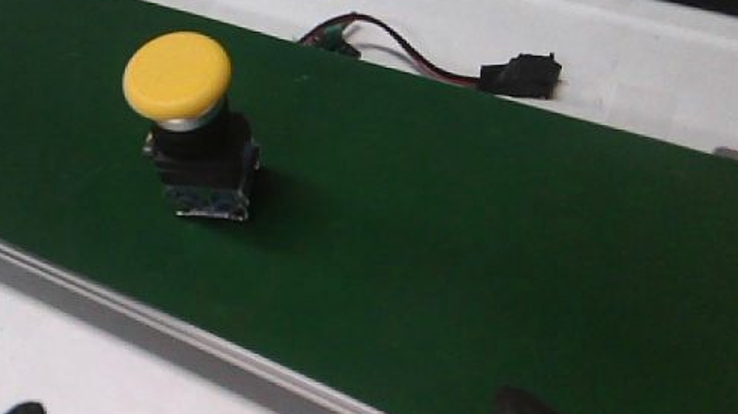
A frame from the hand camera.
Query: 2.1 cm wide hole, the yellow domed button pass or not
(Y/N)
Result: N
